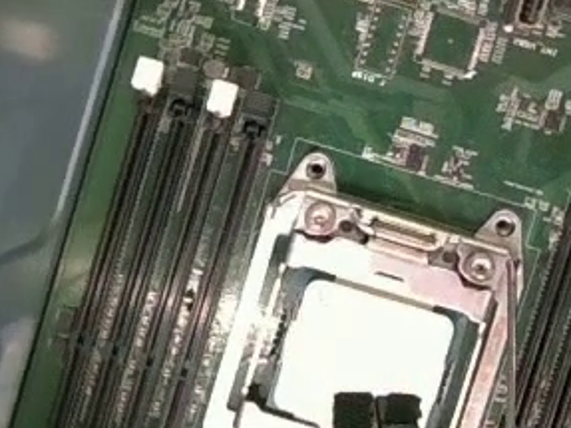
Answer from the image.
The lowered cover @ [384, 233] is how far from the spot at pixel [508, 88]?

Taking depth into account, the spot at pixel [508, 88] and the lowered cover @ [384, 233] are 0.054 m apart.

The spot at pixel [526, 377] is how far from the spot at pixel [92, 351]?

Taking depth into account, the spot at pixel [92, 351] and the spot at pixel [526, 377] are 0.124 m apart.

The spot at pixel [396, 389] is how far from the spot at pixel [114, 351]?

Taking depth into account, the spot at pixel [114, 351] and the spot at pixel [396, 389] are 0.080 m apart.

The spot at pixel [450, 192] is how far from the spot at pixel [44, 309]?

Taking depth into account, the spot at pixel [44, 309] and the spot at pixel [450, 192] are 0.121 m apart.

Give me the depth of the lowered cover @ [384, 233].

From the lens, the lowered cover @ [384, 233] is about 0.219 m away.

From this vantage point, how far off is the spot at pixel [508, 88]?

Along the camera's viewing axis, the spot at pixel [508, 88] is 0.218 m out.

How far back from the lens is the spot at pixel [92, 351]?

Along the camera's viewing axis, the spot at pixel [92, 351] is 0.234 m out.

camera to the spot at pixel [450, 192] distance pls

The spot at pixel [450, 192] has a depth from the camera of 0.223 m.

